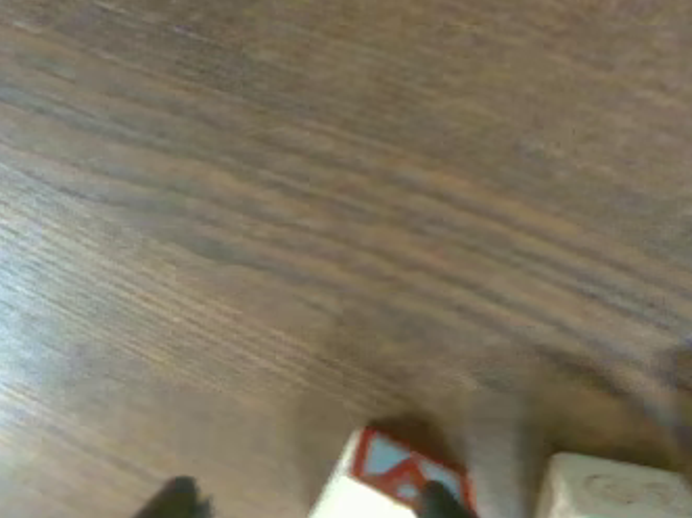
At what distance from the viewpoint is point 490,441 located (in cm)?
16.2

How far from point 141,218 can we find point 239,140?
3.1 centimetres

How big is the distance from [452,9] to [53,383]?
0.135 metres

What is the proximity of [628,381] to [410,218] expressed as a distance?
0.200 feet

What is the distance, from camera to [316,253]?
0.160m

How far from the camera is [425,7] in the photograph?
150mm

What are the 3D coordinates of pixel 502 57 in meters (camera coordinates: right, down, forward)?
(0.034, -0.044, 0.150)

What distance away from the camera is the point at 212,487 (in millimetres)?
172

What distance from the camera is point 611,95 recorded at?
148 mm

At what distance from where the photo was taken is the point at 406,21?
0.151 m

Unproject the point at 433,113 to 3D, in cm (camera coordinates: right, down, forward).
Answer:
(1.9, -3.2, 15.3)

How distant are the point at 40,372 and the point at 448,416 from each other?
0.105m

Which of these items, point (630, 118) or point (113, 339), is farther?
point (113, 339)

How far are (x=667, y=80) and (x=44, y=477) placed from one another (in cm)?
18.0

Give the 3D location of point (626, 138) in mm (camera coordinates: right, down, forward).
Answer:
(60, -26, 149)

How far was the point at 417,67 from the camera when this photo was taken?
0.499 ft

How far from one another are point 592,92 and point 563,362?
0.060m

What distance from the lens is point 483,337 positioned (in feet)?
0.520

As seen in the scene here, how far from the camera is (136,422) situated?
172mm
